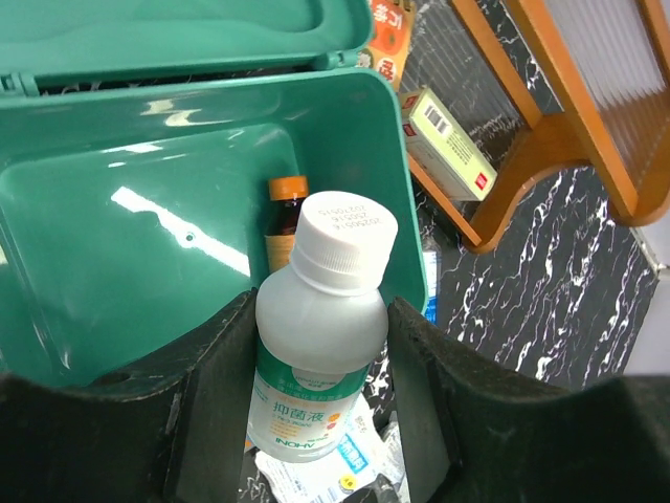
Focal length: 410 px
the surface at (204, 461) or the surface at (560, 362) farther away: surface at (560, 362)
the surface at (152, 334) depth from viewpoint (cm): 29.0
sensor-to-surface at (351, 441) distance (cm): 36.8
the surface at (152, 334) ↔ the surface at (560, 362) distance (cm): 55.8
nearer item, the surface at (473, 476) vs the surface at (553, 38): surface at (473, 476)
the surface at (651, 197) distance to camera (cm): 32.4
